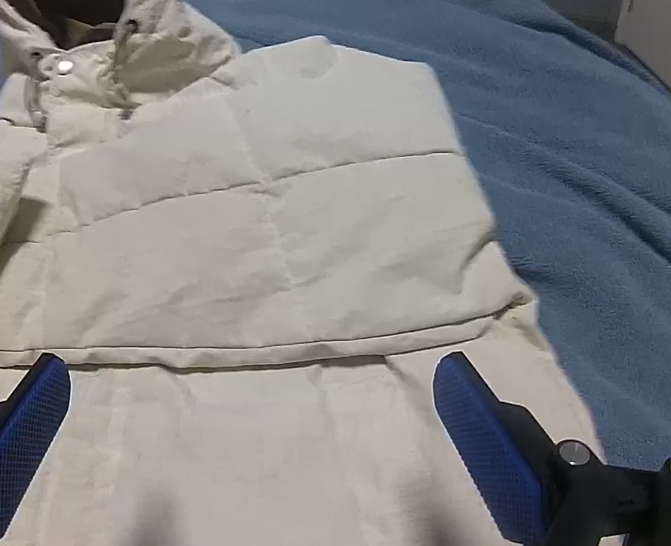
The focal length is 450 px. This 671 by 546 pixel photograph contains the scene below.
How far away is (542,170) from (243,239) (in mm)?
219

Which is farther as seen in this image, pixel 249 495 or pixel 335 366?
pixel 335 366

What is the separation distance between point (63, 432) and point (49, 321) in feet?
0.218

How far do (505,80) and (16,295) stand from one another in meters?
0.415

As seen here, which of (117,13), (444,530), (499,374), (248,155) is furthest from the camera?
(117,13)

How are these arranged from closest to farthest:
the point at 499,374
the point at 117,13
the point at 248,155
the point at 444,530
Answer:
1. the point at 444,530
2. the point at 499,374
3. the point at 248,155
4. the point at 117,13

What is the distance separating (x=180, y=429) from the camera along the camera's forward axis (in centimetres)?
18.8

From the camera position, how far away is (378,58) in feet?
1.142

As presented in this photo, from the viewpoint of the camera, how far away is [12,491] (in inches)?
2.55

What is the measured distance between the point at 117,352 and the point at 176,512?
0.090m

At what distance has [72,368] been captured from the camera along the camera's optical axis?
20.7 centimetres

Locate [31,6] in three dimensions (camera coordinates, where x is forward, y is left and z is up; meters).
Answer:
(0.339, 0.318, 0.289)

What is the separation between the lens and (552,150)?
31.0 centimetres

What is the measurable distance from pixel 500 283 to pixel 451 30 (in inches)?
11.94

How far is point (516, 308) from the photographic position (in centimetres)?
23.7

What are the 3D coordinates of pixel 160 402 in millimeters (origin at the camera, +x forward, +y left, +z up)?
(197, 81, -64)

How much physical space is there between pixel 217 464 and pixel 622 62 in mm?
501

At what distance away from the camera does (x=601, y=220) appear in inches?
10.56

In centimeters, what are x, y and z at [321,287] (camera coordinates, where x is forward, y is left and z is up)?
(22.5, 0.7, -0.7)

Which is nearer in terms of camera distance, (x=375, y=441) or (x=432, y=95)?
(x=375, y=441)

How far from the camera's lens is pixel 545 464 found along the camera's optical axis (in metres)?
0.073

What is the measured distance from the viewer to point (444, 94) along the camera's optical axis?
35.4cm

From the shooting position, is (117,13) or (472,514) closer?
(472,514)
